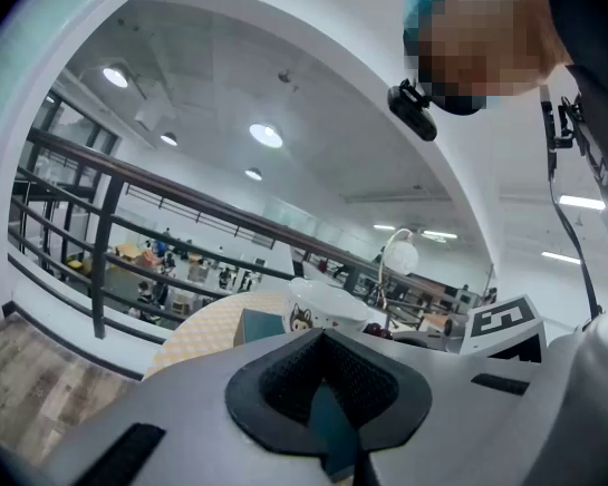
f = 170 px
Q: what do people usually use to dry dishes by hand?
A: a tea towel
Q: Which sits in front relative to the camera, the cup near (320, 310) or point (404, 158)?
A: The cup near (320, 310)
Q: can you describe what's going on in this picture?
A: a gripper is facing a small table by a railing, with a white bowl or cup and some other items on it. beyond the railing there's a big indoor space with people and equipment down below. part of a person with a blurred face shows at the top right.
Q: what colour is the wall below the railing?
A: the wall below the railing is white.
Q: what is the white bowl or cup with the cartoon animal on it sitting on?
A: a checkered tabletop
